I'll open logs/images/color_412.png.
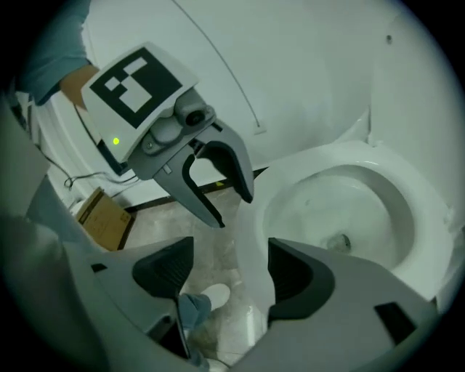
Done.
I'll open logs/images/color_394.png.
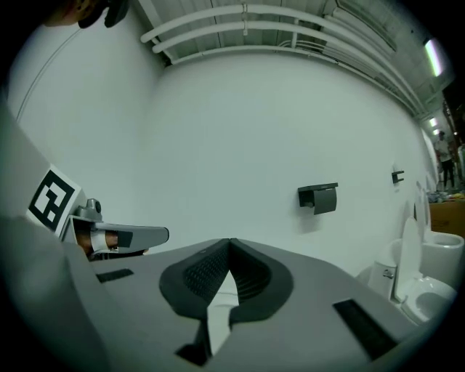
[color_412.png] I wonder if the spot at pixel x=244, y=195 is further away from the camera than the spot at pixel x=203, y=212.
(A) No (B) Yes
B
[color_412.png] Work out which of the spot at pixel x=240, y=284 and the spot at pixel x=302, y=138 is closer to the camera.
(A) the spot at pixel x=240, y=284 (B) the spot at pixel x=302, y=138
A
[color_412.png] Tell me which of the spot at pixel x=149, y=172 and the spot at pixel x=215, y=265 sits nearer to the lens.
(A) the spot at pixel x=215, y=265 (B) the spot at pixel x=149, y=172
B
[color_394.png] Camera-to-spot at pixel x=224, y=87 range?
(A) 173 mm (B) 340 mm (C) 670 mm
C
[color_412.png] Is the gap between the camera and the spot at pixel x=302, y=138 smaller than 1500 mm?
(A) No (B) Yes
B
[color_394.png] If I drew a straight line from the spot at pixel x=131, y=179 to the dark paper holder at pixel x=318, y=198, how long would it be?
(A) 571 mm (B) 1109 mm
B
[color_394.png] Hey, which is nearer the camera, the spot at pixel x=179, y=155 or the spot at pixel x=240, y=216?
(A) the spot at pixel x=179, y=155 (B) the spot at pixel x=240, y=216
B
